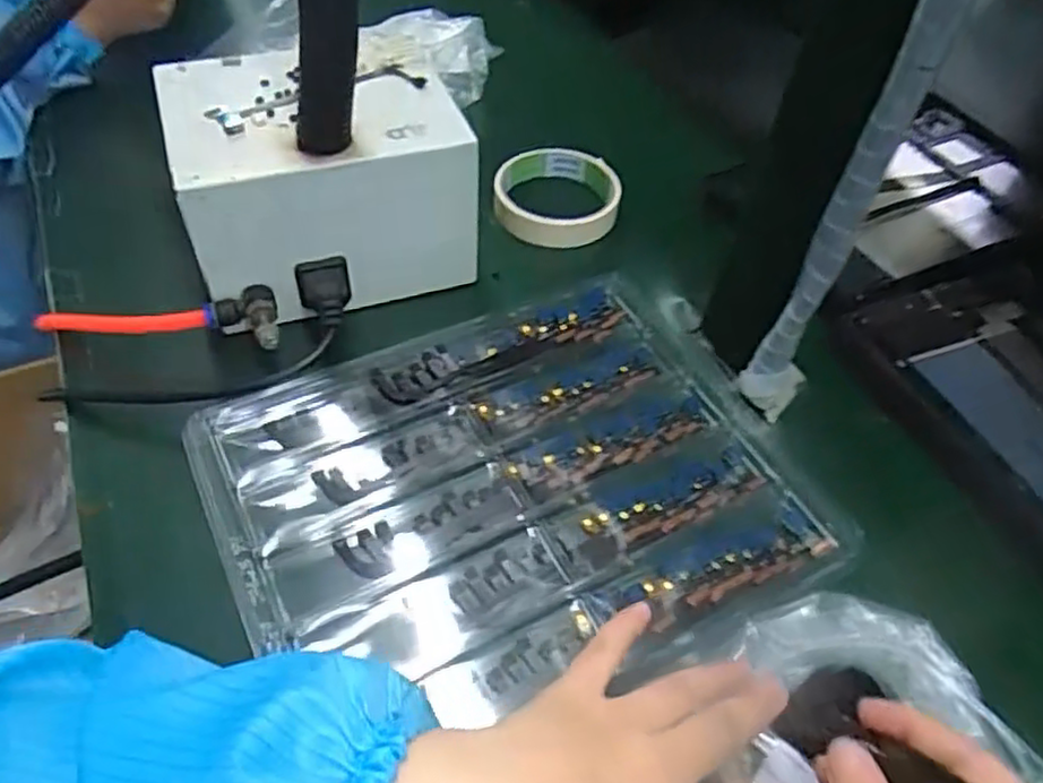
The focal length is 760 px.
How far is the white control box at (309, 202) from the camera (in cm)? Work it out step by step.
Edge pixels: (172, 186), (479, 186)
Real size ≈ 18.5 cm
Size in the image = 479 − 172 = 307 px
Distance from the camera = focal length × real size ÷ size in the image = 760 × 18.5 ÷ 307 = 45.8 cm
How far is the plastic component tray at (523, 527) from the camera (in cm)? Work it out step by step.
Edge pixels: (251, 652), (795, 471)
Real size ≈ 28.8 cm
Size in the image = √((795 − 251)² + (652 − 471)²) = 573 px
Distance from the camera = focal length × real size ÷ size in the image = 760 × 28.8 ÷ 573 = 38.2 cm
